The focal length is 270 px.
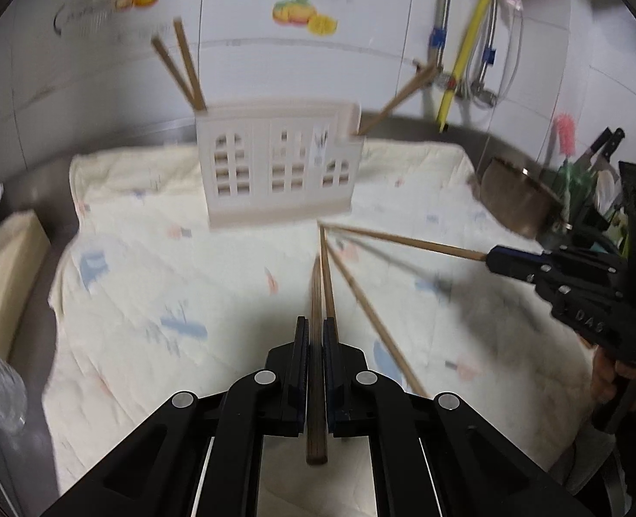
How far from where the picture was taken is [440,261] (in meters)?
0.31

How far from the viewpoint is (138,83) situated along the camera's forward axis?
0.24m

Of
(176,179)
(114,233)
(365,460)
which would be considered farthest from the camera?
(176,179)

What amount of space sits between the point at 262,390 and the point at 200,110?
0.25 meters

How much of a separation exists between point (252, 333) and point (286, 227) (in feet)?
0.48

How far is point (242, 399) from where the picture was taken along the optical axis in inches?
2.67

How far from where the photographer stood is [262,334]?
0.21m

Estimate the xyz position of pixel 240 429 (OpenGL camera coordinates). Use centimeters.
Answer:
(-2.0, -4.4, -5.6)

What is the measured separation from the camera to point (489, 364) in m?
0.20

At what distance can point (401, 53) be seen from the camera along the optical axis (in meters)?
0.34

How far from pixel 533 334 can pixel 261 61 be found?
50.1 centimetres

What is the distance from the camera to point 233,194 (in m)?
0.28

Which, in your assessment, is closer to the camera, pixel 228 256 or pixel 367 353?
pixel 367 353

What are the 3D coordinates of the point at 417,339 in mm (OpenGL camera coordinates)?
(90, -74, -223)

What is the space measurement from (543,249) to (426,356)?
37.8 cm

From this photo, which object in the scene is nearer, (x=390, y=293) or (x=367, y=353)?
(x=367, y=353)

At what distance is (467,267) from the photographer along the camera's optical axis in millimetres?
303
